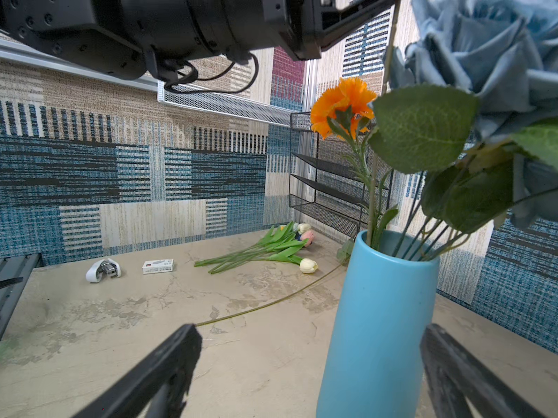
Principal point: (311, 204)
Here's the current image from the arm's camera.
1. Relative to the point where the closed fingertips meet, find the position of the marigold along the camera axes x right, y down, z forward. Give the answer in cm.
[4.5, -16.7, 16.6]
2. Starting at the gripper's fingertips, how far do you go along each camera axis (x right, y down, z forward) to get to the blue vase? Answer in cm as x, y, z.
[5.3, 9.2, 10.7]
